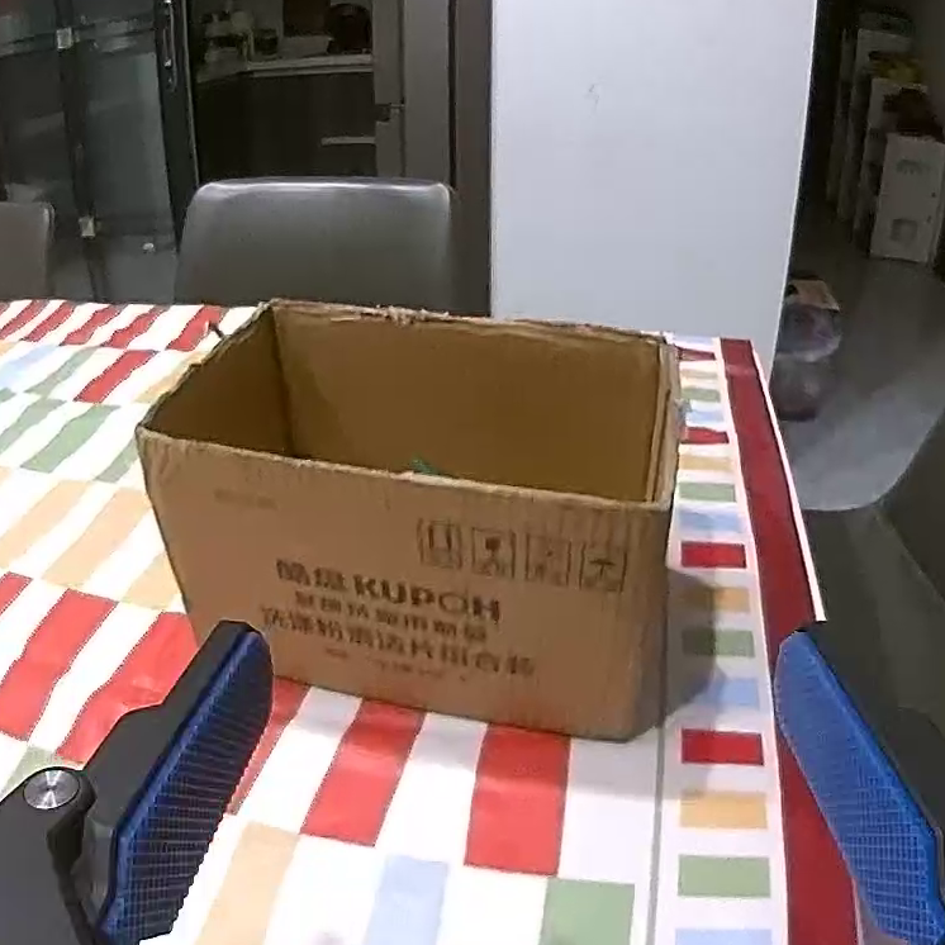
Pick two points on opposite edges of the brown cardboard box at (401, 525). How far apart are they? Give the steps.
Actual size ≈ 20.3 cm
Opposite edges: (386, 698), (421, 315)
Apparent size = √((421 − 386)² + (698 − 315)²) = 385 px
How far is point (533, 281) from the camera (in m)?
1.574
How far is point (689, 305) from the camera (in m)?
1.552
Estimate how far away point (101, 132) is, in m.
1.664
